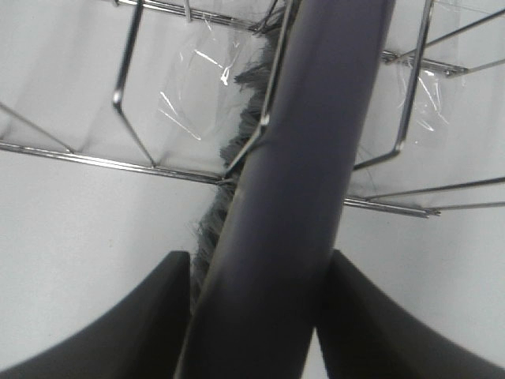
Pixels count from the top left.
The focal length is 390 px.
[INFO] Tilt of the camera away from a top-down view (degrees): 8
